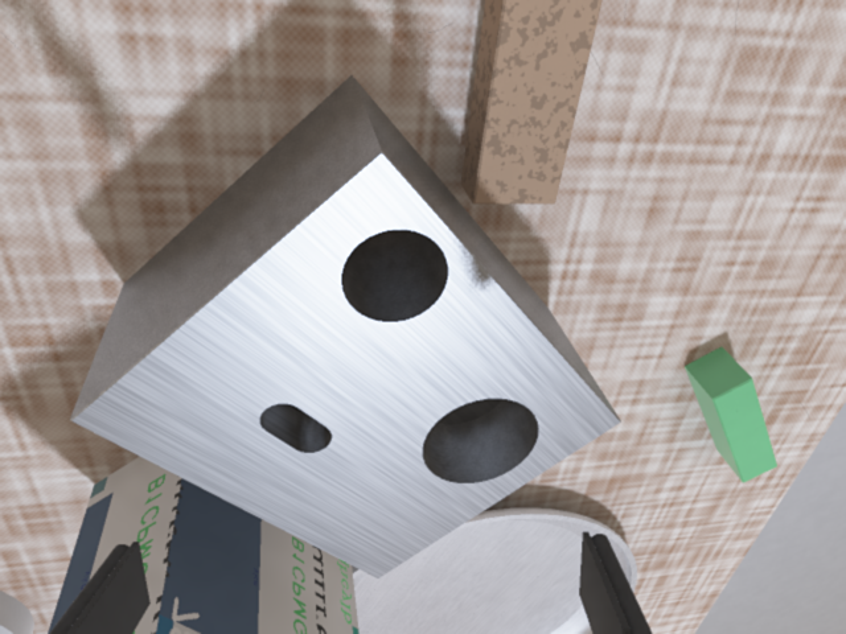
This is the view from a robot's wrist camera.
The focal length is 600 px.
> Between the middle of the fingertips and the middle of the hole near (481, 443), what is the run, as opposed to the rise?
around 0.064 metres
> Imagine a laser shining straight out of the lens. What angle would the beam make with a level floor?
around 53°
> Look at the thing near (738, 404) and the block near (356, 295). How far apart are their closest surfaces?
around 0.100 metres
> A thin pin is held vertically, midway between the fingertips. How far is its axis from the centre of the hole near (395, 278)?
around 0.040 metres
